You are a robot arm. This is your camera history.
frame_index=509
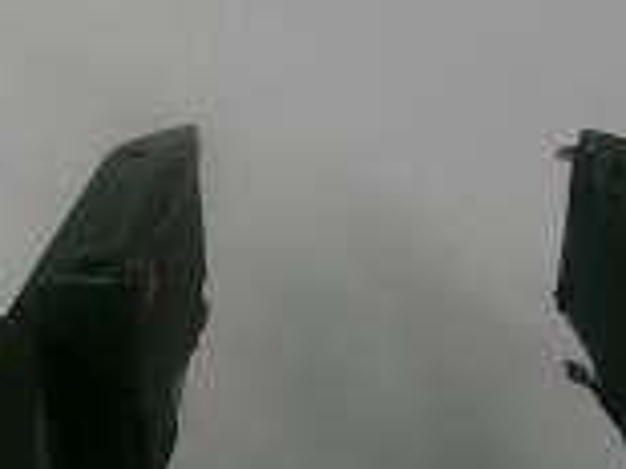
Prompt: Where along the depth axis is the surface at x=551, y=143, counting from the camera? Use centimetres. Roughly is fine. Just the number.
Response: 22

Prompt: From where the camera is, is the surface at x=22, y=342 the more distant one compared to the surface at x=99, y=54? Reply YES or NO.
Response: NO.

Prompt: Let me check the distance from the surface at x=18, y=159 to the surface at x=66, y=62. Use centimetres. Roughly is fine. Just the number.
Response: 3

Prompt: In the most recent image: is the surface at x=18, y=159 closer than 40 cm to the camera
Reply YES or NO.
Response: YES.

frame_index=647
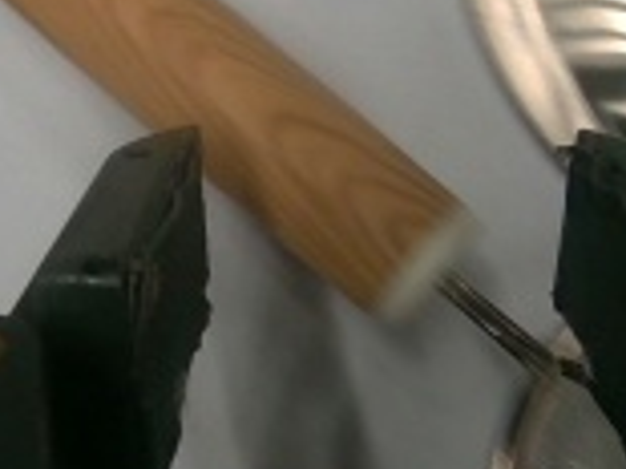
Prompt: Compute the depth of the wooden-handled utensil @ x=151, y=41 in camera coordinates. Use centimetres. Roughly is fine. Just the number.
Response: 13

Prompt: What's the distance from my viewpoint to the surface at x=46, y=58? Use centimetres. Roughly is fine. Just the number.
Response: 14

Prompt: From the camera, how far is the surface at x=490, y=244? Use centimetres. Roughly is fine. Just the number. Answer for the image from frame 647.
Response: 14

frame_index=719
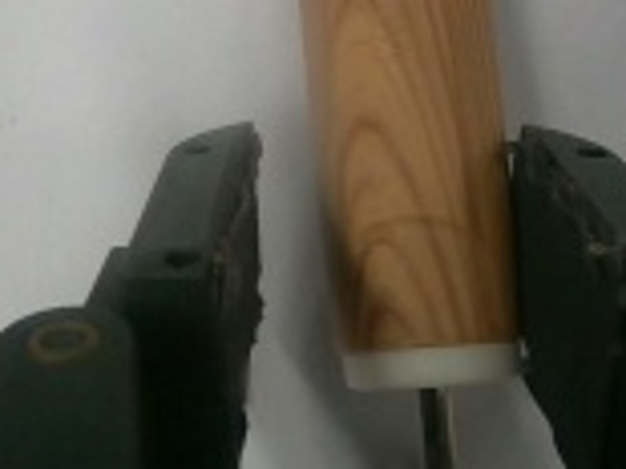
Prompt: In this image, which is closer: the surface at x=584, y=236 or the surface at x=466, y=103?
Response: surface at x=584, y=236

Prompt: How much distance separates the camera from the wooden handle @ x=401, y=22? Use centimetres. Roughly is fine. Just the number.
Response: 11

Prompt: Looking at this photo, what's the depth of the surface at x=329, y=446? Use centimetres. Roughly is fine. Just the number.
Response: 12

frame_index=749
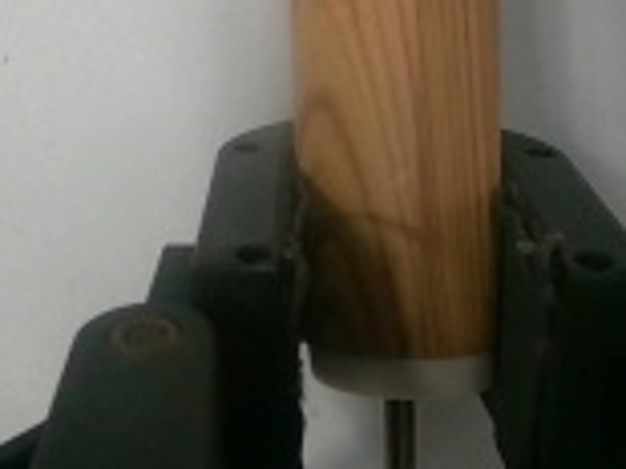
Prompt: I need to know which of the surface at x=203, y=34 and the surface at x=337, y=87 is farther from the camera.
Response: surface at x=203, y=34

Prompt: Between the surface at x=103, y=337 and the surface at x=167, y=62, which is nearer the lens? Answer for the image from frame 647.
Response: surface at x=103, y=337

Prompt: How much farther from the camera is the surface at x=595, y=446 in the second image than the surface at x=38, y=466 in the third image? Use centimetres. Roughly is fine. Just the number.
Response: 8

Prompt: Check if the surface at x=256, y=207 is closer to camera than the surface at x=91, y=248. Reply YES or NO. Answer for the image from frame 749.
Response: YES.

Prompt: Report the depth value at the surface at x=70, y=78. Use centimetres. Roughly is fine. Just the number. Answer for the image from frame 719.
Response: 13

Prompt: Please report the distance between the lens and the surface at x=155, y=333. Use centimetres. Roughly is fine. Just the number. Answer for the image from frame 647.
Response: 8

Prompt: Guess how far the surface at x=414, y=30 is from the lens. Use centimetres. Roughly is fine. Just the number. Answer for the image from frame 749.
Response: 8

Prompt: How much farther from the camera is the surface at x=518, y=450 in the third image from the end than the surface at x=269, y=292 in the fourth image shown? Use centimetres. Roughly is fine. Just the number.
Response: 6

